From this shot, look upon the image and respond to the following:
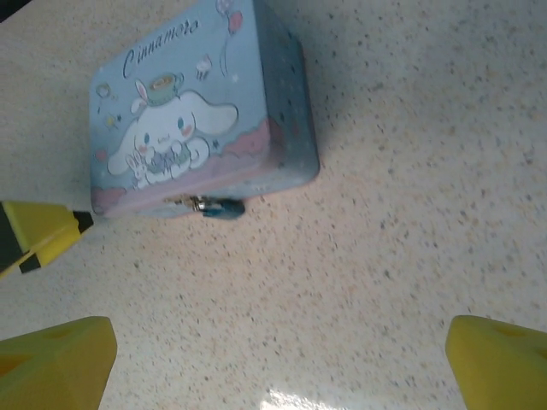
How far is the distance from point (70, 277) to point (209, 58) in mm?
342

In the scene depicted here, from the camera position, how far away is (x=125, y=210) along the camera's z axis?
0.249m

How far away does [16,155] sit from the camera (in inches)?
20.85

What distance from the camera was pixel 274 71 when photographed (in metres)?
0.209

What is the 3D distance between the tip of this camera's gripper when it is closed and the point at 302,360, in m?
0.170

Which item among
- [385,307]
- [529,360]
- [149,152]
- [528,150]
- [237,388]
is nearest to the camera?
[529,360]

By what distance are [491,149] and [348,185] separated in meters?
0.088

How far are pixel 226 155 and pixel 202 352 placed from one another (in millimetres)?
186

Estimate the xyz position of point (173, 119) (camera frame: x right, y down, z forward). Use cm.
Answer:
(-6.9, -6.1, 22.8)

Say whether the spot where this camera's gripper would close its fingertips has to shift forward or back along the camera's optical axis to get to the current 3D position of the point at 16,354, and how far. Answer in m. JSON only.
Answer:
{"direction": "back", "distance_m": 0.021}

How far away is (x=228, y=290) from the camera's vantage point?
0.284 meters

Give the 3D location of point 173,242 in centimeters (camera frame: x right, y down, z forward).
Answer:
(-9.9, 3.3, 32.4)

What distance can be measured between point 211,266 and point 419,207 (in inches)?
7.00

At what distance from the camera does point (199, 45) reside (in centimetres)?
22.2

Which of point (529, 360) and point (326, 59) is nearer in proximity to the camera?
point (529, 360)

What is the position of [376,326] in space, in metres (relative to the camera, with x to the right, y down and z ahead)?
(0.067, 0.078, 0.219)

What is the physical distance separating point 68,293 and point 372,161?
0.395m

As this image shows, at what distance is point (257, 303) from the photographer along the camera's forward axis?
0.879 feet

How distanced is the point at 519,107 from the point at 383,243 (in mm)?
111

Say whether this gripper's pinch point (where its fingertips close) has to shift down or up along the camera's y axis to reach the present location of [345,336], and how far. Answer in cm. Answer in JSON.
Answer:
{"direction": "down", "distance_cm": 5.3}

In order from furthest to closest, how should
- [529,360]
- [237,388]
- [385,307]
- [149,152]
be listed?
1. [237,388]
2. [149,152]
3. [385,307]
4. [529,360]

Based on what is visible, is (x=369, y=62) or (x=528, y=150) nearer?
(x=528, y=150)

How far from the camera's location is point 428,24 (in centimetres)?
22.0

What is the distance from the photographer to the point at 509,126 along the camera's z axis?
0.191 m

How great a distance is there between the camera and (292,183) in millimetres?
245

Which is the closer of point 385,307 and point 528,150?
point 528,150

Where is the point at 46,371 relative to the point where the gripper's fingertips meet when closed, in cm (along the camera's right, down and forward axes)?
(-4.9, -0.1, -2.4)
